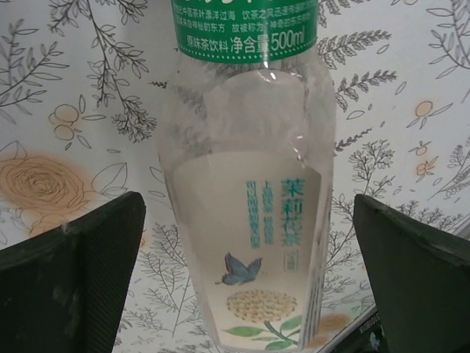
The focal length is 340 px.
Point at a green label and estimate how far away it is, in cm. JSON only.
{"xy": [244, 2], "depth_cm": 7.9}
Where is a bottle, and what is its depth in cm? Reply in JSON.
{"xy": [246, 129], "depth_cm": 9.3}
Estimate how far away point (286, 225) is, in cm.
10.8
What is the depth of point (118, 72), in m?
0.13
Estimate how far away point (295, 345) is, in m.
0.16
